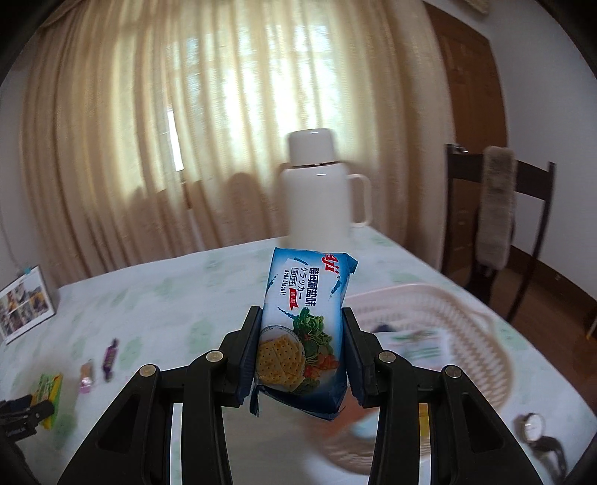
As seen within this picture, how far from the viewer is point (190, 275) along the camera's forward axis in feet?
1.443

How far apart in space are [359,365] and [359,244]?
16.77 inches

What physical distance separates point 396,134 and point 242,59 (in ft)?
2.424

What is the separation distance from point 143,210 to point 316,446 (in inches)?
40.96

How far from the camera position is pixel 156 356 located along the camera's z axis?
0.246 metres

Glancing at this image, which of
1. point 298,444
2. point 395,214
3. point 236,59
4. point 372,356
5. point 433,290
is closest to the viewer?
point 372,356

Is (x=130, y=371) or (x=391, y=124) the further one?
(x=391, y=124)

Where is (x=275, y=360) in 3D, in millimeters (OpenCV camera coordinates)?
(-10, 45, 88)

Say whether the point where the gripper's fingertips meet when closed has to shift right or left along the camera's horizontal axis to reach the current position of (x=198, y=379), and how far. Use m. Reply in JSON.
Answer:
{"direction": "left", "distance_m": 0.033}

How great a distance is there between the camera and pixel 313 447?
14.0 centimetres

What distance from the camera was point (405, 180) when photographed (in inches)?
40.08

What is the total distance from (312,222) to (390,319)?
0.210m

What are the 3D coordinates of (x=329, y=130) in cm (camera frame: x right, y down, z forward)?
(4.8, -19.9, 33.6)

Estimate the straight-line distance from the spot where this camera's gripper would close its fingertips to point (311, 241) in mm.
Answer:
266

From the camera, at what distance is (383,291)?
0.215m

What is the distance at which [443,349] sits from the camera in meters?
0.170

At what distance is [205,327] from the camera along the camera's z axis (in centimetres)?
29.9

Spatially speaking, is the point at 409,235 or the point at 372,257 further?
the point at 409,235

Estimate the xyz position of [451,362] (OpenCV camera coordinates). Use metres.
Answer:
(0.143, 0.103, 0.163)

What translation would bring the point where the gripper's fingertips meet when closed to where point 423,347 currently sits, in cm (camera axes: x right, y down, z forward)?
(10.9, 4.8, 4.1)

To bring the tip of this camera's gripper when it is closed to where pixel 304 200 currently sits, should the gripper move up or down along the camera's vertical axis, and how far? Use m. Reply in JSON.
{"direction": "up", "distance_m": 0.119}

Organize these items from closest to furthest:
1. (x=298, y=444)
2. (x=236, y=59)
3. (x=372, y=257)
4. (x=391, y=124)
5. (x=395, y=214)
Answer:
(x=298, y=444)
(x=372, y=257)
(x=236, y=59)
(x=391, y=124)
(x=395, y=214)

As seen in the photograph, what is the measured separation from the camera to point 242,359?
2.93 inches

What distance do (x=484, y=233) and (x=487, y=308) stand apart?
41.5cm

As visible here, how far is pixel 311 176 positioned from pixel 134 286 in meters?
0.447

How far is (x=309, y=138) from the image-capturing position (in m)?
0.331
